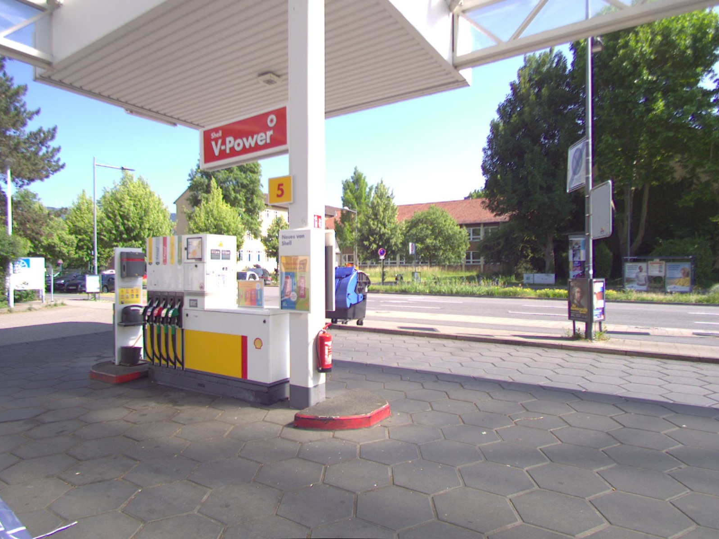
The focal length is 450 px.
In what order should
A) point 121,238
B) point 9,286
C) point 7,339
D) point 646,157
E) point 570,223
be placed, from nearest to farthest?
1. point 7,339
2. point 9,286
3. point 121,238
4. point 646,157
5. point 570,223

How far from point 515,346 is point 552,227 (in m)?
33.8

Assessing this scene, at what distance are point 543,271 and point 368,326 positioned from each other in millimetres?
36913

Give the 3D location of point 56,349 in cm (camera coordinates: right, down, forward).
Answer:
(-605, 156, 865)

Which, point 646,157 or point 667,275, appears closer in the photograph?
point 667,275

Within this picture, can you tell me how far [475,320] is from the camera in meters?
14.6

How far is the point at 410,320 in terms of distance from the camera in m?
14.0

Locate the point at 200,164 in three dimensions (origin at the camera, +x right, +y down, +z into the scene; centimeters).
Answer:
(-204, -131, 565)

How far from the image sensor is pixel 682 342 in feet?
32.8

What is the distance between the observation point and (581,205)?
144 ft

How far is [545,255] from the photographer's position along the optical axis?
40.4m

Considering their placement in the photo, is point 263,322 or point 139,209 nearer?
point 263,322

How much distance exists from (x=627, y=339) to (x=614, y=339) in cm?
36

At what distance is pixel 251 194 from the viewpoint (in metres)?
66.1

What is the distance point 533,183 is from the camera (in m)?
35.5

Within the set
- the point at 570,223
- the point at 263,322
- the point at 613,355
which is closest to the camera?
the point at 263,322

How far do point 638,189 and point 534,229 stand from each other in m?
11.2

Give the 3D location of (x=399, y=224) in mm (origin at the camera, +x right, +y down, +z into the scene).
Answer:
(3282, -3670, 37531)

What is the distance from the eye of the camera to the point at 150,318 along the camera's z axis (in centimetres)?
599

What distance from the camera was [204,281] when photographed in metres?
5.39

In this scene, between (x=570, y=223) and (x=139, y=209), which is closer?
(x=139, y=209)

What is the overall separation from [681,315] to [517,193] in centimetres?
2107

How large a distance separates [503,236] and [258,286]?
4477 cm
